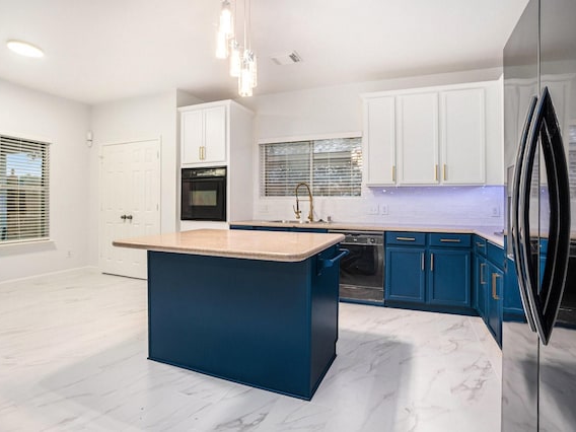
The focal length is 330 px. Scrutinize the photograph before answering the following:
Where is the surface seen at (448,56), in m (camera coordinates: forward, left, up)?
(3.50, -1.77, 1.75)

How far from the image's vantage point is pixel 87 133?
5543mm

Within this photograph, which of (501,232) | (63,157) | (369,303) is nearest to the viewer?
(501,232)

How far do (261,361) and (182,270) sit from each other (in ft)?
2.60

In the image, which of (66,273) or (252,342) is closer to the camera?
(252,342)

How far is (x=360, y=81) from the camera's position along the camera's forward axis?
428 centimetres

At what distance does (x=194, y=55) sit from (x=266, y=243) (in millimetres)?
2761

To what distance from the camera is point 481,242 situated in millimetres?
2979

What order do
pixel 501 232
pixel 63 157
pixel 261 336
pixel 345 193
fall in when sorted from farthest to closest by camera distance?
pixel 63 157, pixel 345 193, pixel 501 232, pixel 261 336

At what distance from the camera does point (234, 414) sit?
1.78 m

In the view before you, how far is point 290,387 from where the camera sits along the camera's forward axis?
194cm

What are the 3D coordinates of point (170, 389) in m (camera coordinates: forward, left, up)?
(2.03, 0.72, -1.07)

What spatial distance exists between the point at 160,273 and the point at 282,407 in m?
1.19

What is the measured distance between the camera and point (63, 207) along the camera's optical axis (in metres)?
5.25

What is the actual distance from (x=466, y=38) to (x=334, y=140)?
6.17ft

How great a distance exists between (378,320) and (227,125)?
307cm

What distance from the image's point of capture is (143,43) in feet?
11.3

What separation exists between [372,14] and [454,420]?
3.05 meters

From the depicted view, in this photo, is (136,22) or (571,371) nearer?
(571,371)

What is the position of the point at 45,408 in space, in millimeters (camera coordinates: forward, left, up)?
(1878, 1354, -1075)

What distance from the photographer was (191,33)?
10.6 feet

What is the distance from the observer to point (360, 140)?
431cm

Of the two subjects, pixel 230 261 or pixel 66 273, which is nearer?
pixel 230 261
